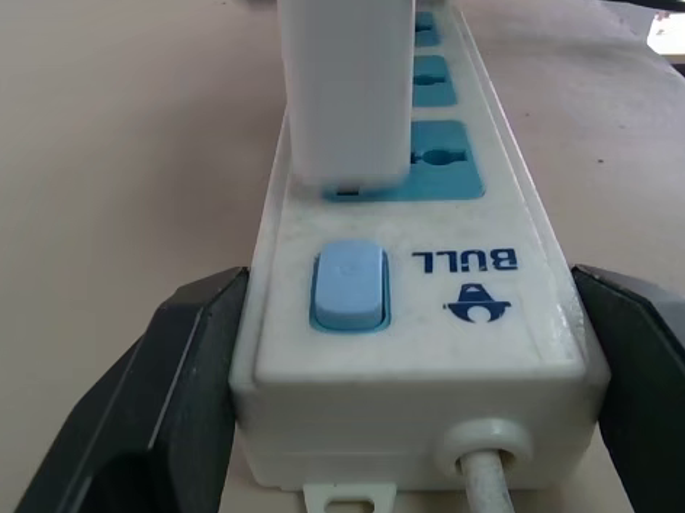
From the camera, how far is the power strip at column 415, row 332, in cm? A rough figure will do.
about 9 cm
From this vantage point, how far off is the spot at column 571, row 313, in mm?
about 91 mm
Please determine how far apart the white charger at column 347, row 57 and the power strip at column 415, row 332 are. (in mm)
about 46 mm
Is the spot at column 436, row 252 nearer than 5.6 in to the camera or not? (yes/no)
yes
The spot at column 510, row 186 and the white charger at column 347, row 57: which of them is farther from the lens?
the spot at column 510, row 186
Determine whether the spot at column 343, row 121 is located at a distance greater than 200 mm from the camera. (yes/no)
no
